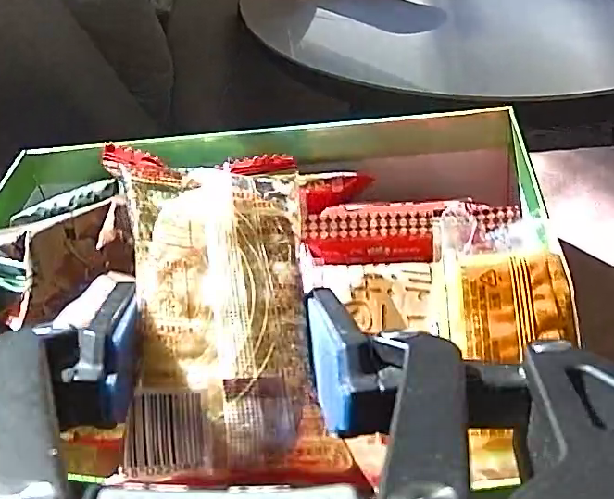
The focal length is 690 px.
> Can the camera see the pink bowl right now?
No.
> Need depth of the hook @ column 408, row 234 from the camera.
I can't spot any hook.
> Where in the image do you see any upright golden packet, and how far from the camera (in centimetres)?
column 217, row 289, 12.1 centimeters
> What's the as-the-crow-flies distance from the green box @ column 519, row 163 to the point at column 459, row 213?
They're about 8.6 centimeters apart.
